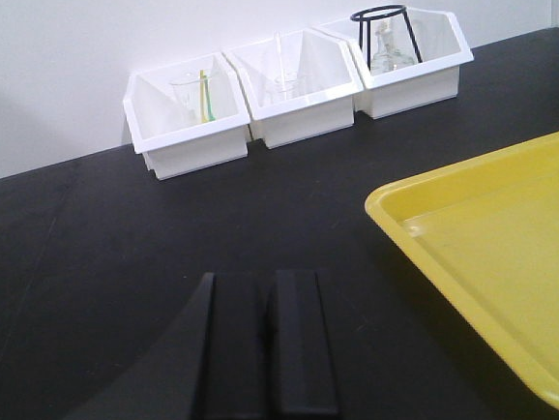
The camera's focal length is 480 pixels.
more remote of pixel (549, 361) and pixel (404, 315) = Pixel (404, 315)
distance from camera to pixel (394, 164) = 21.7 inches
camera depth of pixel (553, 211) = 16.3 inches
Euclidean pixel (52, 191)–pixel (553, 211) = 24.7 inches
pixel (526, 375) → pixel (394, 164) length = 12.9 inches
